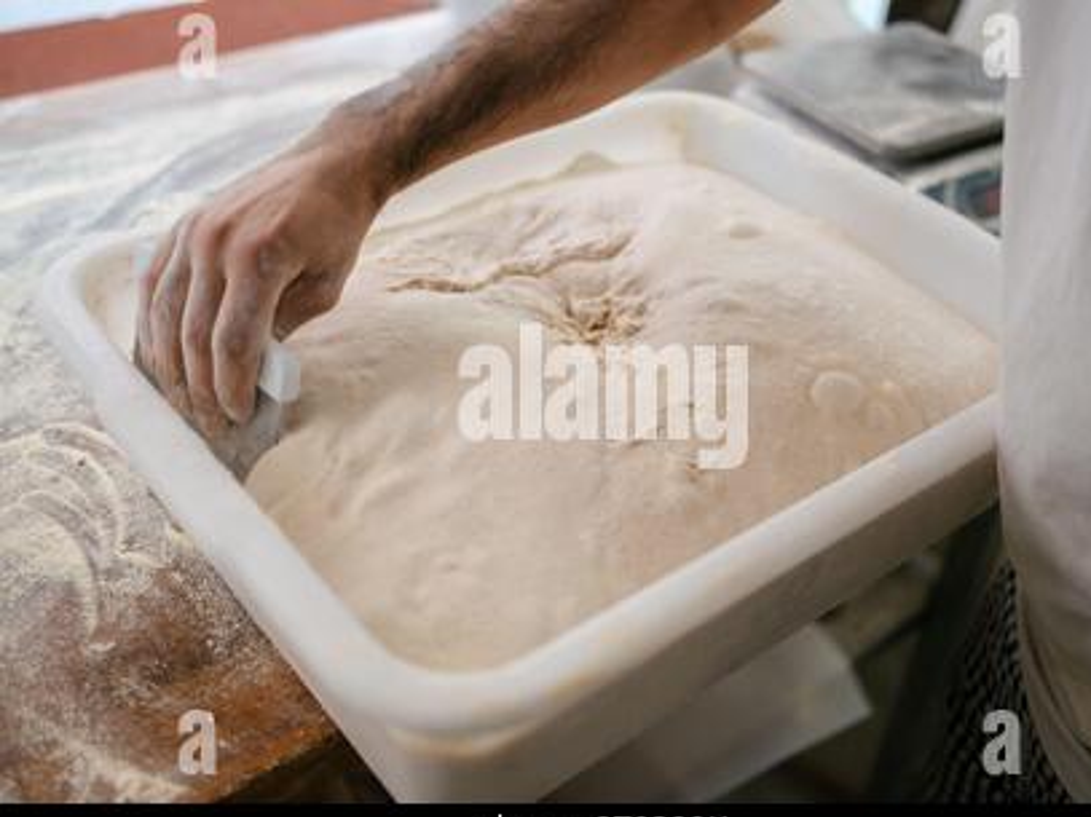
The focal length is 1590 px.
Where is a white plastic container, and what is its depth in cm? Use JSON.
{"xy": [652, 625], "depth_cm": 80.4}
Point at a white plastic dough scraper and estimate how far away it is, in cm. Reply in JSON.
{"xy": [264, 413], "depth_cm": 93.3}
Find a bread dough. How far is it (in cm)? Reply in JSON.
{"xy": [588, 502], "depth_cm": 90.8}
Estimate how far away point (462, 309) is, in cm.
101.6
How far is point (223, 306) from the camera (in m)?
0.886
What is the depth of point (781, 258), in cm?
107.6
